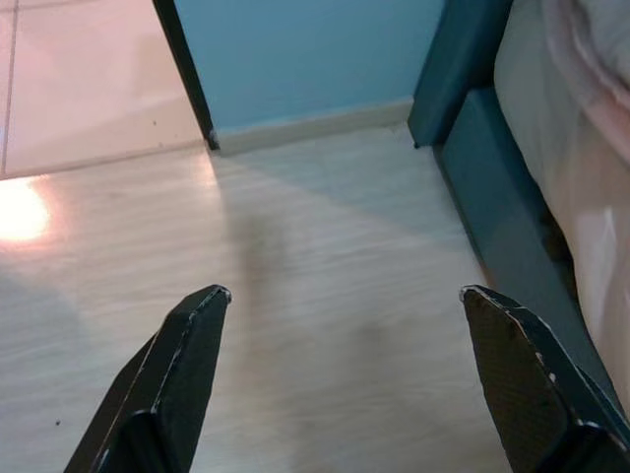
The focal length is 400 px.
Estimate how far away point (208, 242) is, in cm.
80.9
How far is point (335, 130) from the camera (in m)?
0.862
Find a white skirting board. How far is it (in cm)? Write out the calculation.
Location: (252, 138)
Endpoints: (219, 145), (410, 110)
Size in the image = √((410 − 219)² + (145 − 110)²) = 194 px
Real size ≈ 41.1 cm
Distance from the camera = focal length × real size / size in the image = 400 × 41.1 / 194 = 84.7 cm
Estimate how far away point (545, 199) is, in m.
0.562
